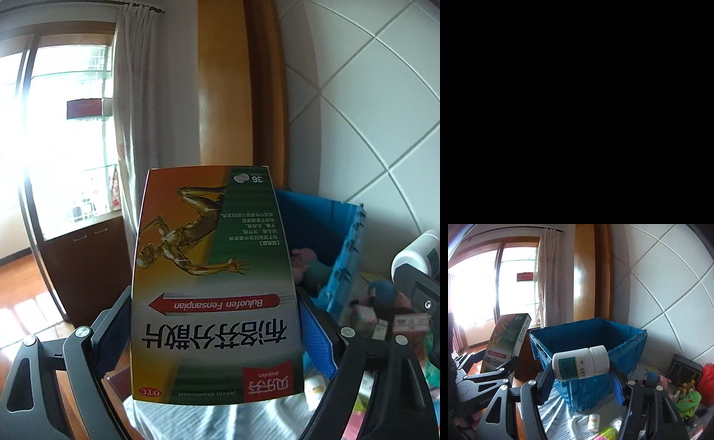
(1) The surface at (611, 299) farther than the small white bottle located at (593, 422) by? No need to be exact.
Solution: Around 48 cm, I think.
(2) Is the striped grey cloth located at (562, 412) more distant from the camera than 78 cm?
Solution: no
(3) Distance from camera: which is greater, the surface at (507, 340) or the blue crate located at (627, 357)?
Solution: It would be the blue crate located at (627, 357).
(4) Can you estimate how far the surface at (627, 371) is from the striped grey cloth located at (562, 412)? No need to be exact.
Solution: Close to 36 cm.
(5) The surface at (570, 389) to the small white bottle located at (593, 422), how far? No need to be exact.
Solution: Best guess: 23 cm.
